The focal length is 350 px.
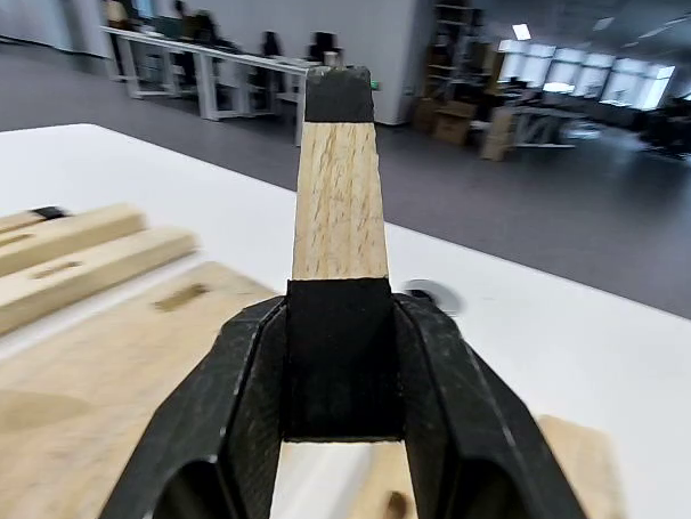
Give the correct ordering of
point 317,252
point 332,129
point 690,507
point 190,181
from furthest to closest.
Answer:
point 190,181 > point 690,507 > point 332,129 > point 317,252

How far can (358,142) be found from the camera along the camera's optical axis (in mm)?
127

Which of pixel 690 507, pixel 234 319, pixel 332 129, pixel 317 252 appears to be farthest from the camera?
pixel 690 507

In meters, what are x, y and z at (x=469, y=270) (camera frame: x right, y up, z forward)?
(0.138, -0.013, 0.386)

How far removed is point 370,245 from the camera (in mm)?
104

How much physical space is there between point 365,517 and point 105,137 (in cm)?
71.4

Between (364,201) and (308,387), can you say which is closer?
(308,387)

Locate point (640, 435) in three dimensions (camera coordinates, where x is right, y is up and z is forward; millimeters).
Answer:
(197, -117, 223)

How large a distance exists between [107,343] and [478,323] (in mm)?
277

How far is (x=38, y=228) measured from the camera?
29.7cm

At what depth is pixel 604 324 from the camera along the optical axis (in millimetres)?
331

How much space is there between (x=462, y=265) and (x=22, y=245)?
0.407m

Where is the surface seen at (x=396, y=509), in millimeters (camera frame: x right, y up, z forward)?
(22, -110, 146)

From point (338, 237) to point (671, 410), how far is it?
30.4cm

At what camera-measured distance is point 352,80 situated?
0.459ft

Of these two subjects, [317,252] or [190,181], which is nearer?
[317,252]

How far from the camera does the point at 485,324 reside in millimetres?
307

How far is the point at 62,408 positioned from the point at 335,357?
0.155 meters

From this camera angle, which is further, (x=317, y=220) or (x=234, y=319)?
(x=317, y=220)

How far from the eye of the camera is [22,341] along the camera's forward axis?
0.719ft

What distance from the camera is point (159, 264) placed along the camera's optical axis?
0.306 metres

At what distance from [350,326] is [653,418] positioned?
280 millimetres

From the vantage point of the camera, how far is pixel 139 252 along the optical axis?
0.950 ft
